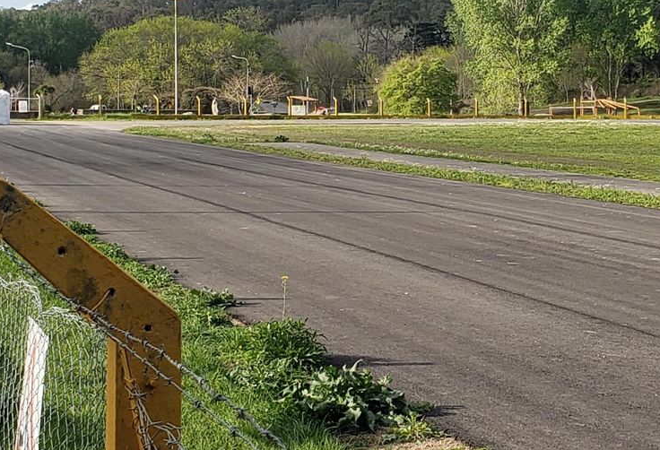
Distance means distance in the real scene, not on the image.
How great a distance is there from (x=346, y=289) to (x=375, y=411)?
169 inches

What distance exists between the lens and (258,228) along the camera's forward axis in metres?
15.9

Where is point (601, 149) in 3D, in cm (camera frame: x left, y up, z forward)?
(-877, 246, 3902)

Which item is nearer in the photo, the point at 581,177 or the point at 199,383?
the point at 199,383

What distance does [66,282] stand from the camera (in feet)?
8.57

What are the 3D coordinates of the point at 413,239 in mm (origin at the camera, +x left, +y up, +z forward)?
(-1018, -176, 14693)

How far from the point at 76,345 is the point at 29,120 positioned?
73301 millimetres

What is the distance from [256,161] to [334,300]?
818 inches

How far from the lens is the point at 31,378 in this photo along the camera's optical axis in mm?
3197

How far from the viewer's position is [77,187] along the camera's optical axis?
2225 centimetres

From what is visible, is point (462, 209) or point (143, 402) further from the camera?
point (462, 209)

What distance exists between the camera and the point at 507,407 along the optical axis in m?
7.06

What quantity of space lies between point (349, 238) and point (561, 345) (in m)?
6.33

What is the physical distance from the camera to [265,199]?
20138 millimetres

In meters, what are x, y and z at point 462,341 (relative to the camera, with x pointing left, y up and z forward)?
(-0.96, -0.84, 8.81)

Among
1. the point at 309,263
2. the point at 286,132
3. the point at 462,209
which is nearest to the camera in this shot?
the point at 309,263

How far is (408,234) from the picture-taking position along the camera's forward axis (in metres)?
15.3

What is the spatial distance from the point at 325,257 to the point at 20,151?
2346 cm

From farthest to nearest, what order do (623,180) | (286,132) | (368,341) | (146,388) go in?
(286,132), (623,180), (368,341), (146,388)

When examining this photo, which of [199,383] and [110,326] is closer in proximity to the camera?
[110,326]

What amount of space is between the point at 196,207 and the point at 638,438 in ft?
42.0

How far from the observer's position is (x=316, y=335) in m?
8.68

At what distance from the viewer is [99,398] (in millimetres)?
6213
